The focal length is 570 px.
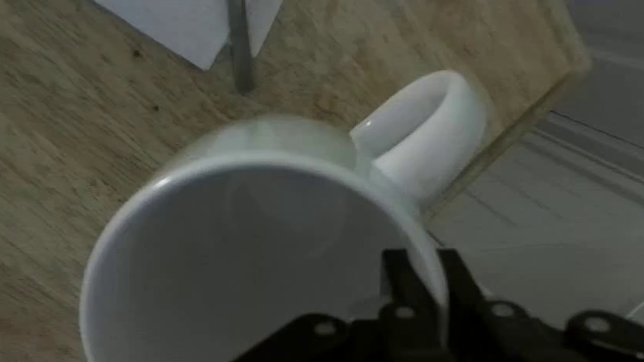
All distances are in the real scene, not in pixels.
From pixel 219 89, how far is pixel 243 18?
0.03 m

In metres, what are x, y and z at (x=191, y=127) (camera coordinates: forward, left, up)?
(0.273, 0.062, 0.025)

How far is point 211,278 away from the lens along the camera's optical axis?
206 mm

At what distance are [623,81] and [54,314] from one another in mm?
916

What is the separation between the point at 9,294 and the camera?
10.89 inches

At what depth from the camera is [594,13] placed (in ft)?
3.17

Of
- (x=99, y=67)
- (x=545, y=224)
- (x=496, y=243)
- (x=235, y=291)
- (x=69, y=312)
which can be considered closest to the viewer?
(x=235, y=291)

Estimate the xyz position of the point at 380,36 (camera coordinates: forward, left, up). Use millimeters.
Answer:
(287, -29, 71)

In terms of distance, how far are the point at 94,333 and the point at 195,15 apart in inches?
6.01

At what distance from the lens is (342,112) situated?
29.5cm

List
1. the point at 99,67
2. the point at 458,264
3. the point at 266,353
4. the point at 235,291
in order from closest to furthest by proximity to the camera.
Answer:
the point at 266,353
the point at 458,264
the point at 235,291
the point at 99,67

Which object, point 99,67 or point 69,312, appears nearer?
point 99,67

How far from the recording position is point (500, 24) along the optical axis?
307 millimetres

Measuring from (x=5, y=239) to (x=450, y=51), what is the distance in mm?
239

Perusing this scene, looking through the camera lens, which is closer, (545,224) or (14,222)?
(14,222)

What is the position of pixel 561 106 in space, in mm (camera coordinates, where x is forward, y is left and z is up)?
(1052, -436, 134)

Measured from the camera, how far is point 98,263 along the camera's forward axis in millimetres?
142

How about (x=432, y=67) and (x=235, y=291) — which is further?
(x=432, y=67)

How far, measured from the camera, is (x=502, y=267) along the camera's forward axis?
491 millimetres

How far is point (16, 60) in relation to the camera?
239mm

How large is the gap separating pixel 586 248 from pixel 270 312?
15.76 inches

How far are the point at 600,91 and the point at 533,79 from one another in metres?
0.74

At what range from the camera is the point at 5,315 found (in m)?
0.28
